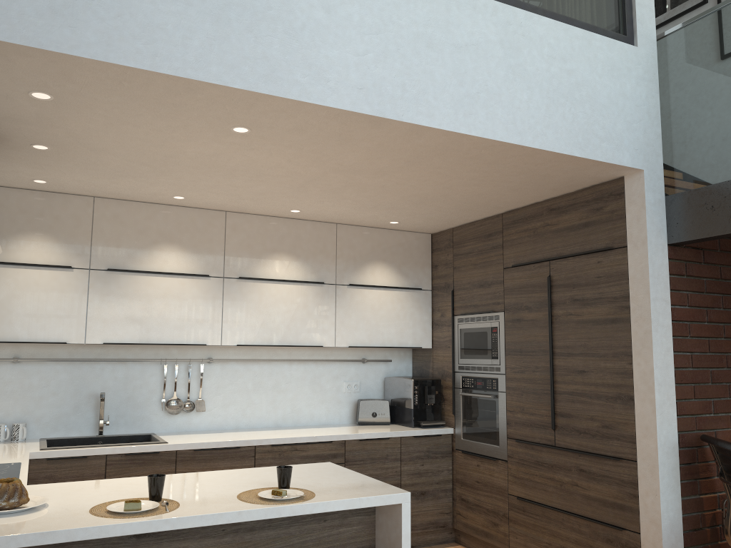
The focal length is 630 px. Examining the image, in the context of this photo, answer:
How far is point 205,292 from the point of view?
434cm

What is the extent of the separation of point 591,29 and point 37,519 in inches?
133

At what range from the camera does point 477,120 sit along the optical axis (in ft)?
9.60

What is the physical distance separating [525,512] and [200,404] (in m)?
2.34

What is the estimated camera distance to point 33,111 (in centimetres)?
265

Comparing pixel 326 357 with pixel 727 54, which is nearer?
pixel 727 54

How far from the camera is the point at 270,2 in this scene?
2505 millimetres

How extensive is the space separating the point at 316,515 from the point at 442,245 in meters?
2.91

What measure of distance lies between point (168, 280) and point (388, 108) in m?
2.22

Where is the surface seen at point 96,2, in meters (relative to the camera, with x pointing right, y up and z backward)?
(-0.94, 0.94, -2.20)

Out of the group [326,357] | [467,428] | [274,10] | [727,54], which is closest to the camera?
[274,10]

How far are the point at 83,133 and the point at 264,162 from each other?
34.4 inches

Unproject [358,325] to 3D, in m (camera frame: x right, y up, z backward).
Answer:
(-0.06, -0.39, -4.85)

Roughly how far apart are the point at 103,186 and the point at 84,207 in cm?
31

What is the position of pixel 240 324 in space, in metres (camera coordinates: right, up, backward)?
(-0.88, -0.35, -4.43)

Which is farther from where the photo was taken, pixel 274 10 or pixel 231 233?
pixel 231 233

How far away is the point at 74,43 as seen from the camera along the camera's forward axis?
2.15 m

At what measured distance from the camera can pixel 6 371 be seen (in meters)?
4.03

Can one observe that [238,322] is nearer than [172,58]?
No

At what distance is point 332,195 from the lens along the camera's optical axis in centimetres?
403

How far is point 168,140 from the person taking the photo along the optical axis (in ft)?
9.83

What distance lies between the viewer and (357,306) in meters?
4.86

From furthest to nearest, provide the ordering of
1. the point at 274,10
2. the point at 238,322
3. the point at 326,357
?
1. the point at 326,357
2. the point at 238,322
3. the point at 274,10
